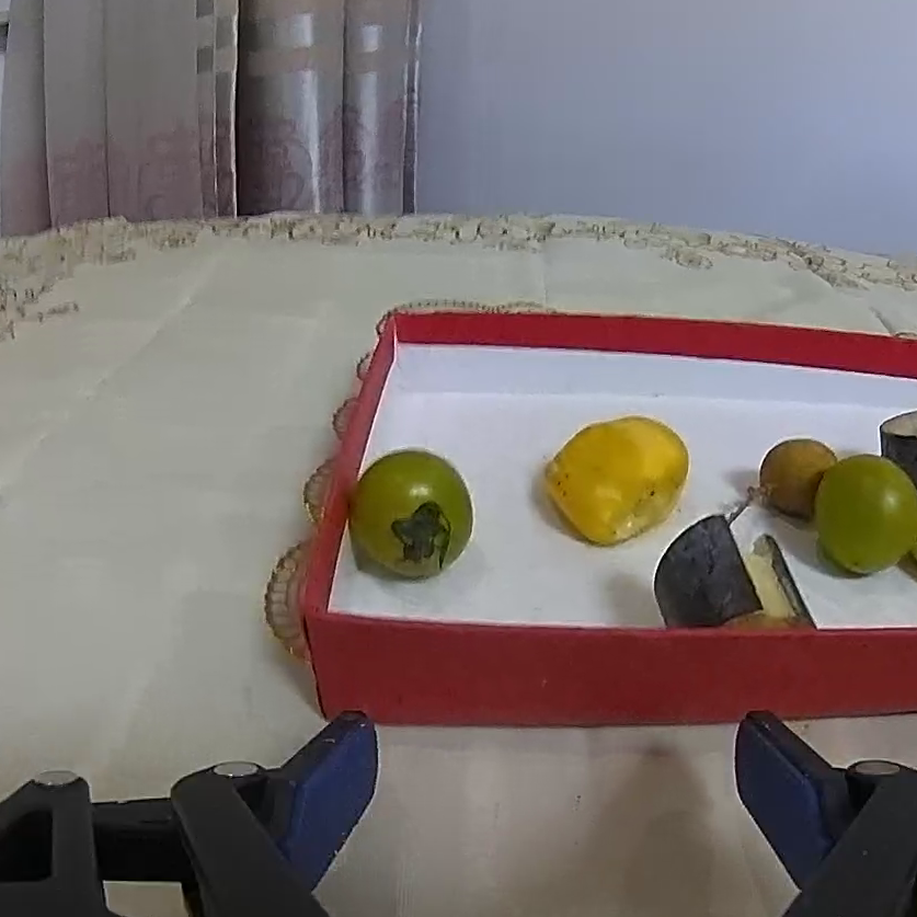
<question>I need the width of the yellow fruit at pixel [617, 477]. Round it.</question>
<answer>4cm</answer>
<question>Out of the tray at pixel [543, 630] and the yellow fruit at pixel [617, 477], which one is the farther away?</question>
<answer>the yellow fruit</answer>
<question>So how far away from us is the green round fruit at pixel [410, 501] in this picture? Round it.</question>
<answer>21cm</answer>
